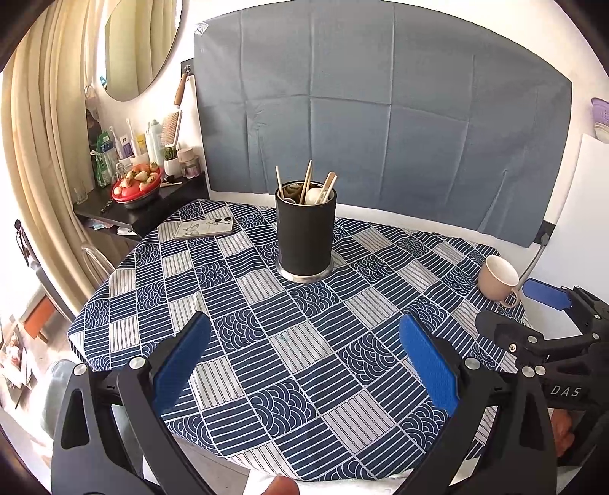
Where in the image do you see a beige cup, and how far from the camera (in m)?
(498, 280), 0.351 m

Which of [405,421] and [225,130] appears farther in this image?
[225,130]

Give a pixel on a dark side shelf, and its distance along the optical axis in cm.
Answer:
[147,209], 55.7 cm

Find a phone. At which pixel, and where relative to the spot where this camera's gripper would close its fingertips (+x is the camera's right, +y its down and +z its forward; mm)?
(206, 229), offset (-254, -83, 443)

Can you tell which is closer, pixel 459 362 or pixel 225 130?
pixel 459 362

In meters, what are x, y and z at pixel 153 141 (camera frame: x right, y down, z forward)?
(-0.551, -0.388, 0.667)

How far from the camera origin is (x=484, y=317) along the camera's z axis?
115 mm

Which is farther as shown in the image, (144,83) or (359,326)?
(144,83)

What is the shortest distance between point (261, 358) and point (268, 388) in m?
0.051

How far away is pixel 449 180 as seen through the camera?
0.531 m

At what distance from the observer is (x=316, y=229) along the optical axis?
15.25 inches

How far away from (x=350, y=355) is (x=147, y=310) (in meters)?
0.382

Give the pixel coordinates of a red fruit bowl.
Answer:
(136, 187)

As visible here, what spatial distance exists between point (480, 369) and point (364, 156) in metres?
0.597

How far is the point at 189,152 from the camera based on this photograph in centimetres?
68.0

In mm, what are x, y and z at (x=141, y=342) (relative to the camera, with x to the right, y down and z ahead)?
(-288, 168, 316)

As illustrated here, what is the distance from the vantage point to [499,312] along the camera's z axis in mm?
353

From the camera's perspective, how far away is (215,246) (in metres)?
0.532

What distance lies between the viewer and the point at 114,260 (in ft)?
2.974

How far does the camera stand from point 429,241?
554 mm

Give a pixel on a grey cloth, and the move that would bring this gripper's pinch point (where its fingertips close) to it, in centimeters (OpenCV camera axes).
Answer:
(381, 133), offset (19.7, -32.4, 39.3)

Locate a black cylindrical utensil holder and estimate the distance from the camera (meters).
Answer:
(305, 233), 0.388 meters

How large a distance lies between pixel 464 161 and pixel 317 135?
0.405 meters
